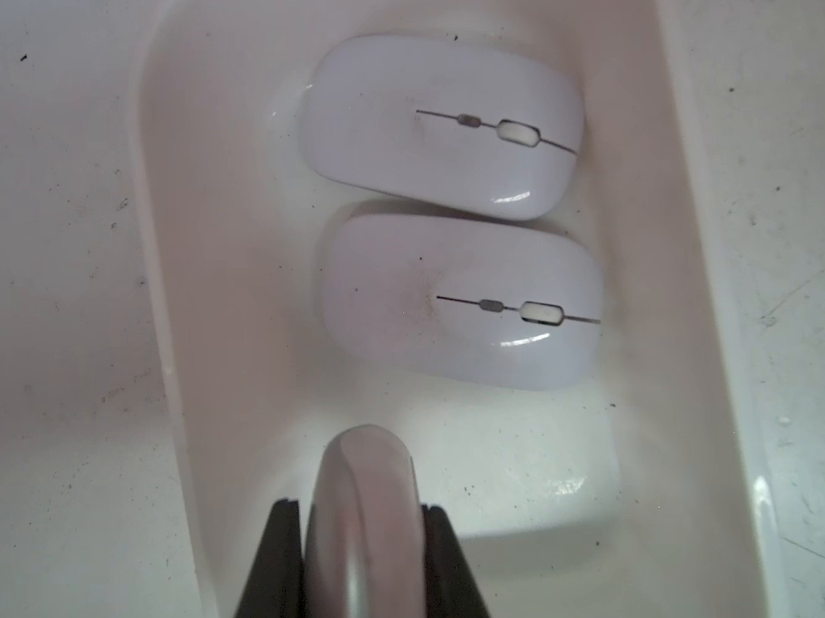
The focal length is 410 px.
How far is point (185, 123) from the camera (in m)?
0.15
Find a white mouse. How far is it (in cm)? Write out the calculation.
Pixel: (436, 121)
Edges: (308, 92), (577, 151)
Apparent size = sqrt((577 - 308)^2 + (151 - 92)^2) = 275 px
Real size ≈ 10.9 cm
Distance = focal length * real size / apparent size = 410 * 10.9 / 275 = 16.3 cm
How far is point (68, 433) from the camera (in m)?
0.22
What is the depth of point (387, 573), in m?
0.07
